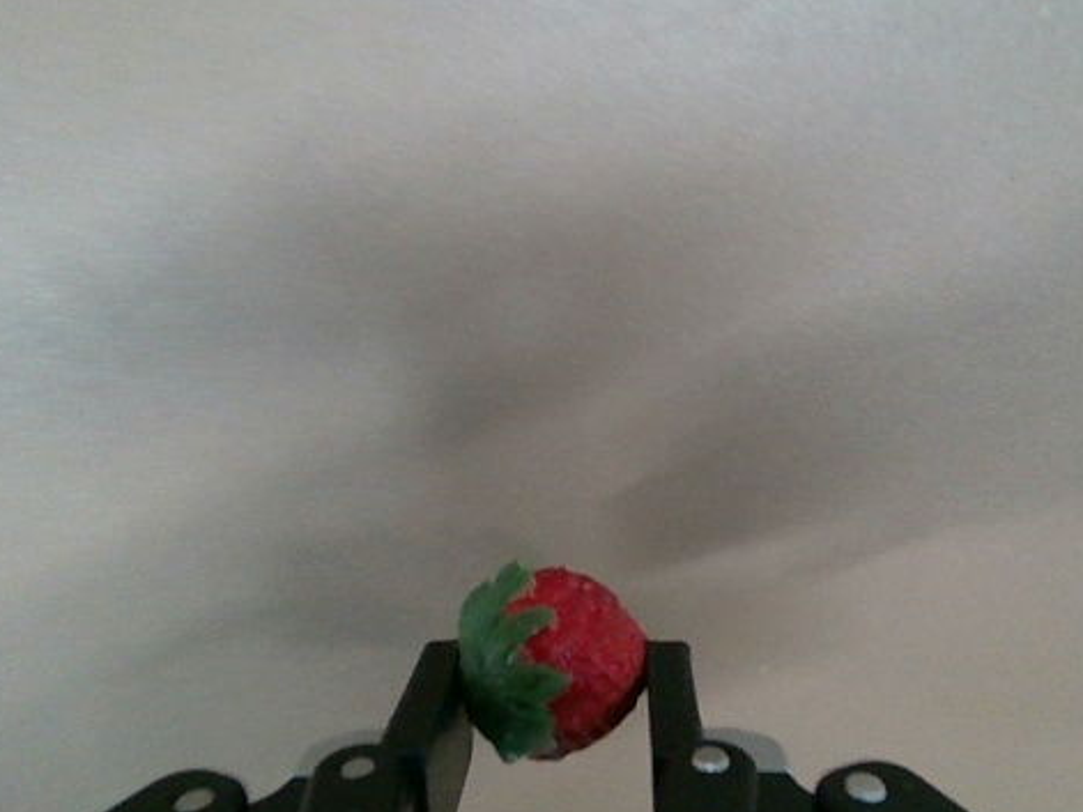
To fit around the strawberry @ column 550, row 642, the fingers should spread 30 millimeters.
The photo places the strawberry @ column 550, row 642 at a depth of 142 millimeters.
